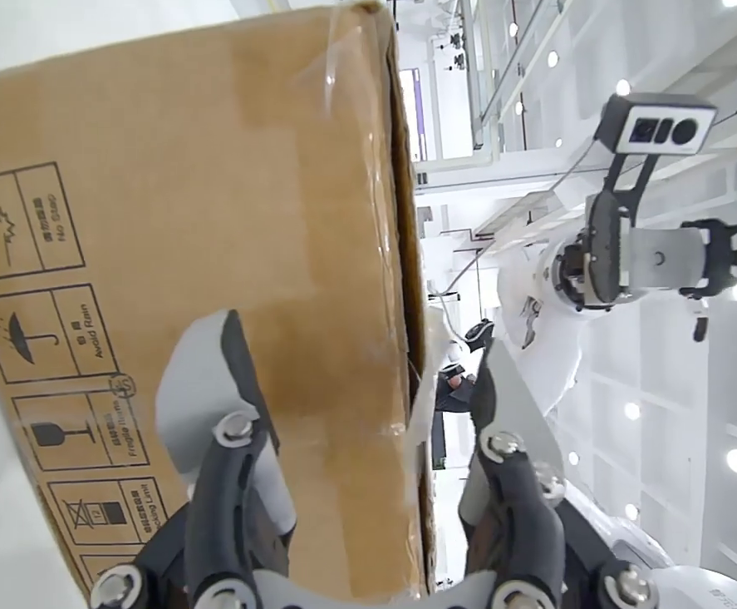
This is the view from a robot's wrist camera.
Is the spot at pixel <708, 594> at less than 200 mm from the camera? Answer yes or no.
no
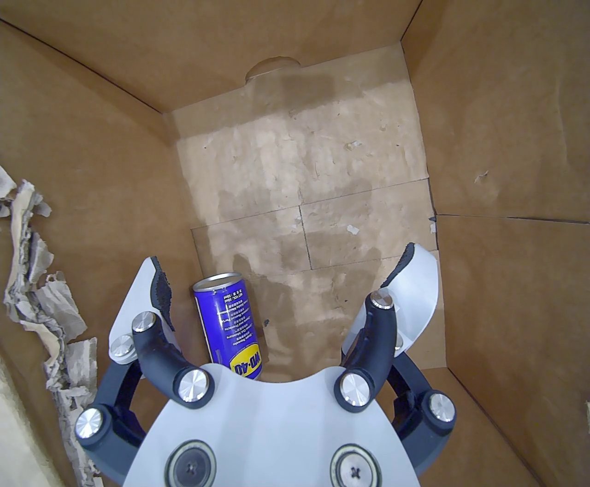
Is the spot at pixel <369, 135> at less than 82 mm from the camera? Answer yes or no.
no
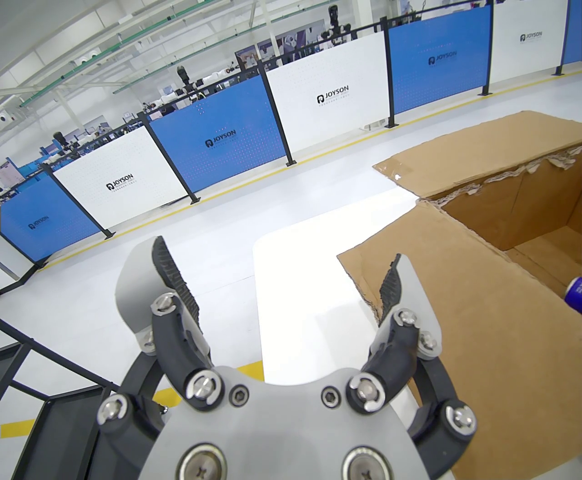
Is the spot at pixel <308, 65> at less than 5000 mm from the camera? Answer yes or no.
yes
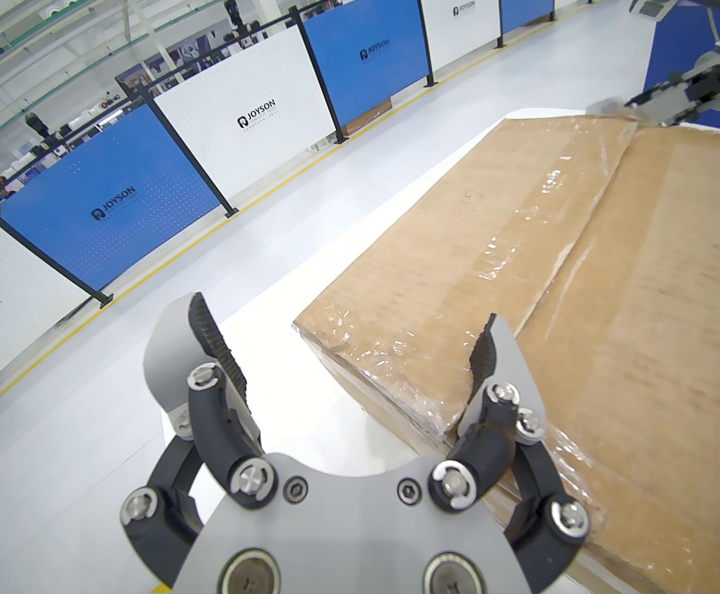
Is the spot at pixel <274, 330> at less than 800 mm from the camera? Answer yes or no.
yes
